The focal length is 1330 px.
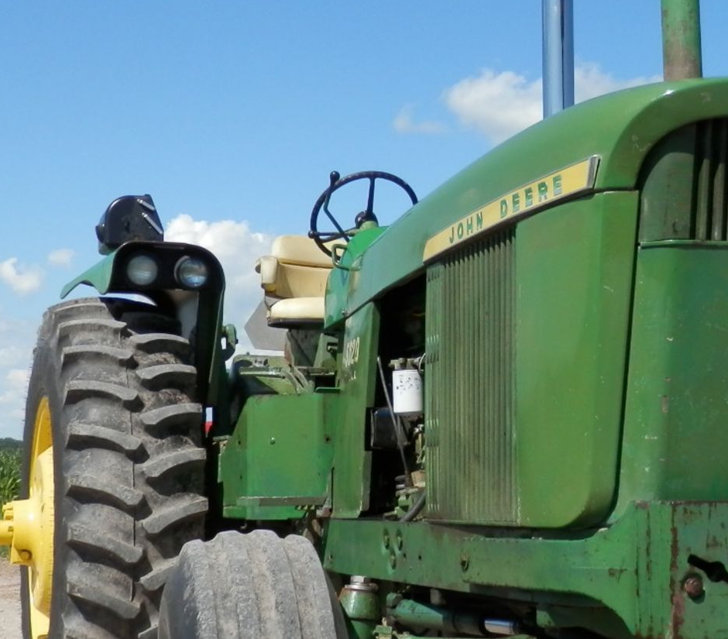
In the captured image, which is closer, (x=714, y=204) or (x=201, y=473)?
(x=714, y=204)

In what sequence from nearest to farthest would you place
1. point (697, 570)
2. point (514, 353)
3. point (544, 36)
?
point (697, 570), point (514, 353), point (544, 36)

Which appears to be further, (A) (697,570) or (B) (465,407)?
(B) (465,407)

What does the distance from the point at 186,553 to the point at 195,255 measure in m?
2.47

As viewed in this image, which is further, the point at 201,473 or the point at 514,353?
the point at 201,473

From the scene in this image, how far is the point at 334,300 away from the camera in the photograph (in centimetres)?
500

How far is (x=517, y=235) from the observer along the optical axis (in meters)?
3.27

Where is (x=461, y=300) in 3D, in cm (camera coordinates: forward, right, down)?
(365, 27, -5)

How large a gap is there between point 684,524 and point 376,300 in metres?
1.84

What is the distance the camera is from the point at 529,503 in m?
3.15

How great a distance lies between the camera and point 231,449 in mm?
5181

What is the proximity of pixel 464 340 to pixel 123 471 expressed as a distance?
153cm

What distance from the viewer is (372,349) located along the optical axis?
170 inches

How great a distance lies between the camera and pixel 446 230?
375cm

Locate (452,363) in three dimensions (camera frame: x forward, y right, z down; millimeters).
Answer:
(3696, 246, 122)

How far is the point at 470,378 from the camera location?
358cm

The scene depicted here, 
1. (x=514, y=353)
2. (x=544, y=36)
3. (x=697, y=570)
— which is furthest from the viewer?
(x=544, y=36)

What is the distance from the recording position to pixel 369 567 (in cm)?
394

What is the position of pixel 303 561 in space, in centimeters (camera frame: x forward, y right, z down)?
(312, -14, 57)

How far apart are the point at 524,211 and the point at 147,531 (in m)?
1.91

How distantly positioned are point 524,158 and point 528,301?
1.22 ft

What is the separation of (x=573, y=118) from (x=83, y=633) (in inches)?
94.7

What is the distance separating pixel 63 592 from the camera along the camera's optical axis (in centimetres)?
459
